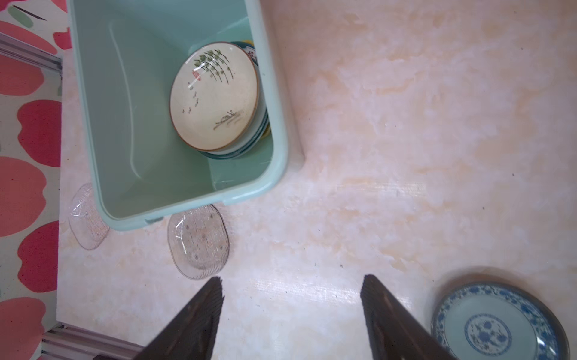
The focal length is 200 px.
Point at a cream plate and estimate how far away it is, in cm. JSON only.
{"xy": [215, 97], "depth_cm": 36.9}
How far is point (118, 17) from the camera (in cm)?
31.5
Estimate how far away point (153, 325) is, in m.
0.460
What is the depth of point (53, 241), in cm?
59.3
